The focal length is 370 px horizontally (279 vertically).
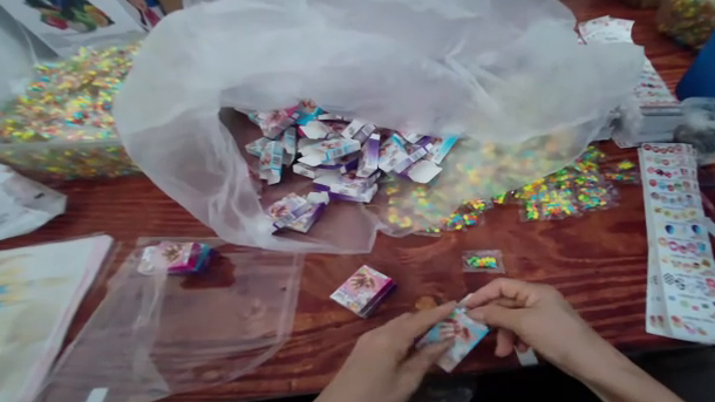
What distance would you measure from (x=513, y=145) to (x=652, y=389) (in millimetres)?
360

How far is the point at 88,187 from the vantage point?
69.4cm

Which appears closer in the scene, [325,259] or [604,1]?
[325,259]

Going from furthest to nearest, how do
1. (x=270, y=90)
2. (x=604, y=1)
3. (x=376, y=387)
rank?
1. (x=604, y=1)
2. (x=270, y=90)
3. (x=376, y=387)

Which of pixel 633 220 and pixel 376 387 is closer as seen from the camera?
pixel 376 387

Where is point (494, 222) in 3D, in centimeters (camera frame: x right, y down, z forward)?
(18.2, 3.8, 46.6)

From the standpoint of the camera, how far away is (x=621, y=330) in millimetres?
344

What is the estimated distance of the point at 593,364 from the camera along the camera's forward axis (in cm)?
24.7

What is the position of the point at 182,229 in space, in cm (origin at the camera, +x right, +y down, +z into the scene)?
(-24.5, 5.5, 58.8)

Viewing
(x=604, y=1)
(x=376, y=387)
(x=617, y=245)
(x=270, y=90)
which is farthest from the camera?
(x=604, y=1)

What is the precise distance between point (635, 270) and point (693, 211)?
0.135 metres

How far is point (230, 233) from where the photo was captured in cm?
47.9

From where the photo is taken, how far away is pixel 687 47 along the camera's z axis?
641 millimetres

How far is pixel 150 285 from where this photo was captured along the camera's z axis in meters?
0.435

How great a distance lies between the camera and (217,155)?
0.408 m

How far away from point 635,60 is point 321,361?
646mm

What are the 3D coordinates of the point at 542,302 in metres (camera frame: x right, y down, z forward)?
(0.154, 0.113, 0.287)

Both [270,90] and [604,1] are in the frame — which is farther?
[604,1]

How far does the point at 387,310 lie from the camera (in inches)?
16.71

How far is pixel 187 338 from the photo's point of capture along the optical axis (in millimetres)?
456

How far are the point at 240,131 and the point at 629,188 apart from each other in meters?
0.641

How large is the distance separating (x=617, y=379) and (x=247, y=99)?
1.692 ft

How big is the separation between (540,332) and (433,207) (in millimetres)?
256
